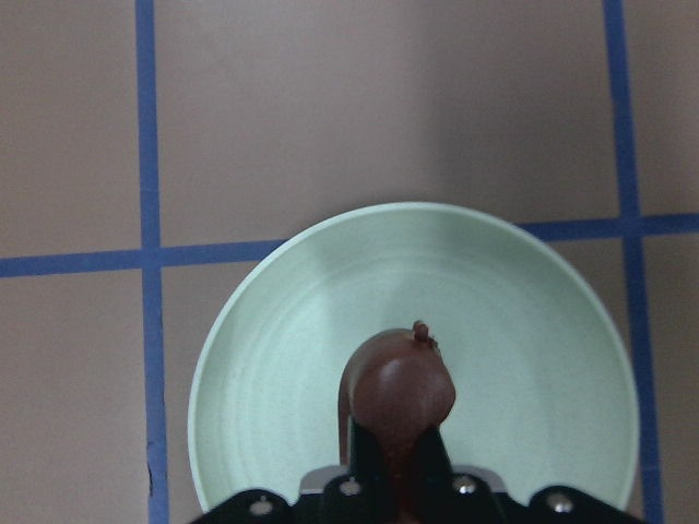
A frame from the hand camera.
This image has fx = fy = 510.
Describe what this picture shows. A black gripper reaches in from the bottom edge around a dark reddish-brown object above a pale green plate, on a brownish surface with blue grid lines.
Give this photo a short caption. Gripper over a pale plate
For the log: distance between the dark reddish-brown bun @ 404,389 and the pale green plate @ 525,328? The direct distance between the dark reddish-brown bun @ 404,389 and the pale green plate @ 525,328 works out to 12.0 cm.
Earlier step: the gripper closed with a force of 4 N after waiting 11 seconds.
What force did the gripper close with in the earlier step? The gripper closed with a force of 4 N.
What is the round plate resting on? The plate is on a brownish surface marked with blue lines.
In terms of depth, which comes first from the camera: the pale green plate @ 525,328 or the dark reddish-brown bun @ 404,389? Between the dark reddish-brown bun @ 404,389 and the pale green plate @ 525,328, the nearer to the camera turns out to be the dark reddish-brown bun.
